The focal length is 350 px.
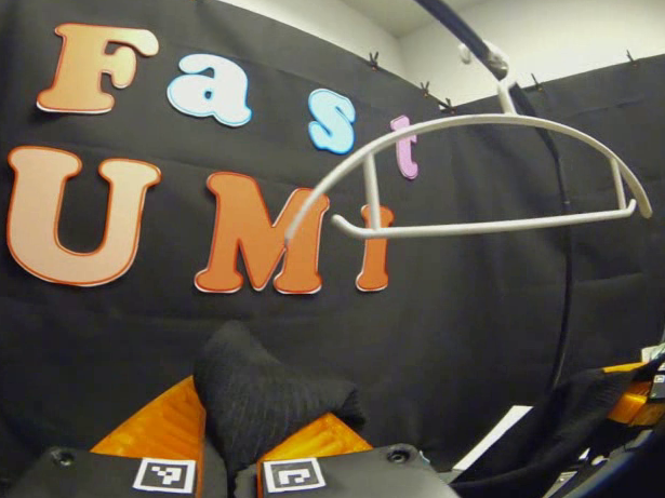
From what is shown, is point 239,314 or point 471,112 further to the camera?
point 471,112

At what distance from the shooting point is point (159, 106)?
61.8 cm

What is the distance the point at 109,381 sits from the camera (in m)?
0.554

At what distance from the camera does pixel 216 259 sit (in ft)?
2.311

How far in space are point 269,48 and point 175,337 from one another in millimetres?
933

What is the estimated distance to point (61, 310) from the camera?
1.623 feet

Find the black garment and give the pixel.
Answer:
(267, 391)

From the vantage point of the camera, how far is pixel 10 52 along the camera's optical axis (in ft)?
1.181

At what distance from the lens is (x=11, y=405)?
445 mm

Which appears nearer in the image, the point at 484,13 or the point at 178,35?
the point at 178,35

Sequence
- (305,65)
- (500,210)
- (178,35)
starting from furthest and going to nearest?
(500,210) > (305,65) > (178,35)

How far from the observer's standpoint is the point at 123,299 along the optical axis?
1.878ft

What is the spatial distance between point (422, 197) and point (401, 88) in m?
0.529

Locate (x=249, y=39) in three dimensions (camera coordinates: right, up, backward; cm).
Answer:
(-20.1, 69.0, -81.4)

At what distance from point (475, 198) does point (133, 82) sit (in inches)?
53.31

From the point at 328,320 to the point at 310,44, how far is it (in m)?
0.990

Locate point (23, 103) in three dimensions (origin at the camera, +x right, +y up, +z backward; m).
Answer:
(-0.577, 0.314, -0.406)

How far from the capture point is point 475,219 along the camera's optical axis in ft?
4.600
